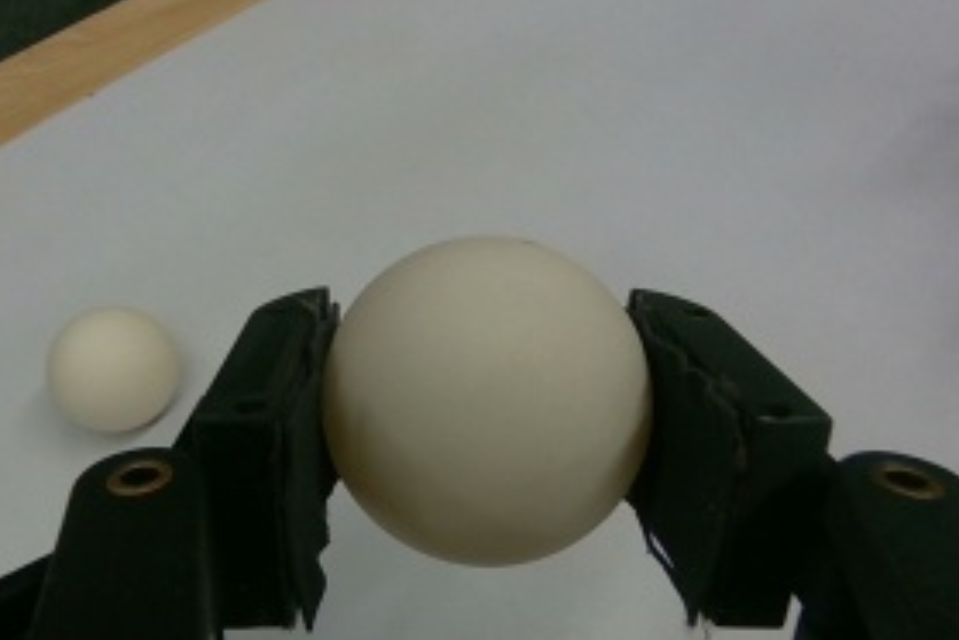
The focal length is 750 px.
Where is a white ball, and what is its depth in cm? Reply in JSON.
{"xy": [111, 352], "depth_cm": 22.4}
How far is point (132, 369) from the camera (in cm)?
22.6
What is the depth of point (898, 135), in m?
0.319
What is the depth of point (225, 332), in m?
0.270
